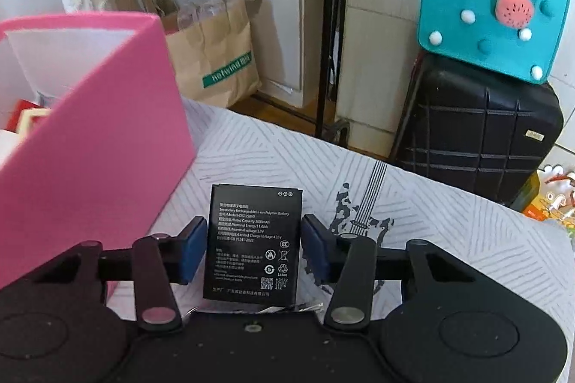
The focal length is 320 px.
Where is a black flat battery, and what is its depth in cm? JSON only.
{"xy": [253, 242], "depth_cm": 13.3}
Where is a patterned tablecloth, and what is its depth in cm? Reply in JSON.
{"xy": [450, 230], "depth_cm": 17.4}
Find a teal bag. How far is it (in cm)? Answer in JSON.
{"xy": [489, 12], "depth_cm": 40.8}
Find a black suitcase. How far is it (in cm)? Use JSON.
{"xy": [476, 129], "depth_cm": 52.3}
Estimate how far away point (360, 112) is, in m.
0.961
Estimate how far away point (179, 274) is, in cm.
9.5
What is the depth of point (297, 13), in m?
0.948
